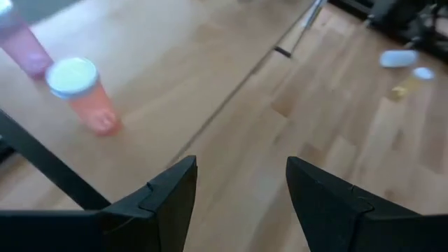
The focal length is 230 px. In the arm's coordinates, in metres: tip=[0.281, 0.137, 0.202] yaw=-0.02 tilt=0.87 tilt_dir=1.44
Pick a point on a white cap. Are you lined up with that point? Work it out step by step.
White cap: pixel (72, 73)
Going straight down, the gripper lands at: (211, 223)
Error right in the picture ≈ -0.099 m
Error up in the picture ≈ 0.054 m
Picture right, in the arm's axes = (cos(yaw), sin(yaw)) = (cos(-0.02), sin(-0.02)) = (1.000, -0.020)
Picture up, in the arm's axes = (-sin(yaw), cos(yaw)) = (0.020, 1.000)
Move = error right × picture right + error up × picture up = -0.099 × (1.000, -0.020) + 0.054 × (0.020, 1.000) = (-0.098, 0.056) m
Target = tip + move = (0.281, 0.137) + (-0.098, 0.056) = (0.183, 0.193) m
Distance to move = √((-0.098)² + 0.056²) = 0.113 m
Lined up (within 0.02 m)? 0.113 ≥ 0.02, so no
